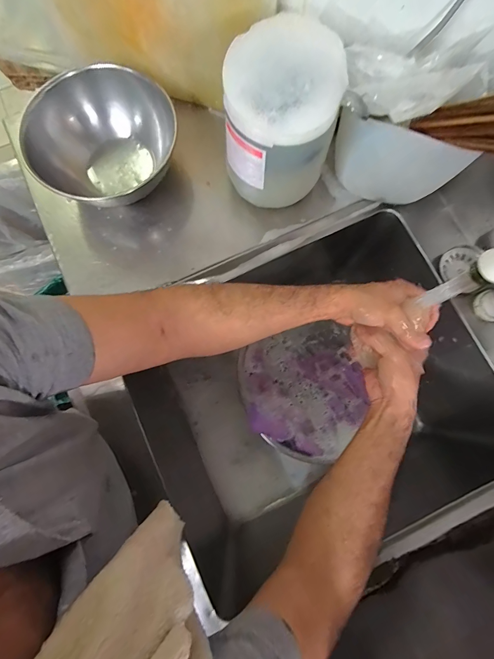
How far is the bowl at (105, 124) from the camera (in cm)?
48.8
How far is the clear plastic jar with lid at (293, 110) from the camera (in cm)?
44.6
